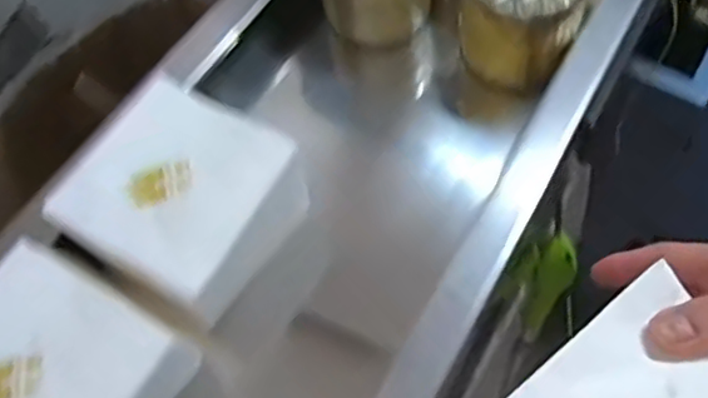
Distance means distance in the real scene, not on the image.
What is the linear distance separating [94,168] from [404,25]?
0.902 ft

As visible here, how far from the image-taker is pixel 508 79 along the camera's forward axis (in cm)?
57.9

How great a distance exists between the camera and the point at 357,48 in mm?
650

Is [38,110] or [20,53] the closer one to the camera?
[38,110]

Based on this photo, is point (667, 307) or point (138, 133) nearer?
point (667, 307)

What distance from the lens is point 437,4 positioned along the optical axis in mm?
651

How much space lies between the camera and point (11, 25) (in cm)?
135.2

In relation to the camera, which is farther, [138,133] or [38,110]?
[38,110]

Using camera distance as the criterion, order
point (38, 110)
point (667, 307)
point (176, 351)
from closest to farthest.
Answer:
point (667, 307) < point (176, 351) < point (38, 110)

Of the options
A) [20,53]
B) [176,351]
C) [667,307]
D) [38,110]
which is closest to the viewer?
[667,307]

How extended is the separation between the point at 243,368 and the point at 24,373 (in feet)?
0.570

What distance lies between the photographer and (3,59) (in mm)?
1360

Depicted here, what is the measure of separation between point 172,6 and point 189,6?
0.077 ft

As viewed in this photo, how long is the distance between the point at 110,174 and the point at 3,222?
15.38 inches

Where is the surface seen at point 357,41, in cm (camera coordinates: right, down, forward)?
(0.4, -13.9, 64.1)

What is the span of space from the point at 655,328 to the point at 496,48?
28.5 centimetres

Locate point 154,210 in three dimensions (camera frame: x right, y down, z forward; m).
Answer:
(-0.124, 0.006, 0.482)

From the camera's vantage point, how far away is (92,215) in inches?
18.86

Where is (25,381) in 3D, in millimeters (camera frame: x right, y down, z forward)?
(-181, 100, 444)

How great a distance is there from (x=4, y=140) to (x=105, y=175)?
391mm

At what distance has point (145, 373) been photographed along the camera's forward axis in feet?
1.531

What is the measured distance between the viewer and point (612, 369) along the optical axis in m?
0.338

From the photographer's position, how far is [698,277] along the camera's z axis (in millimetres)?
392
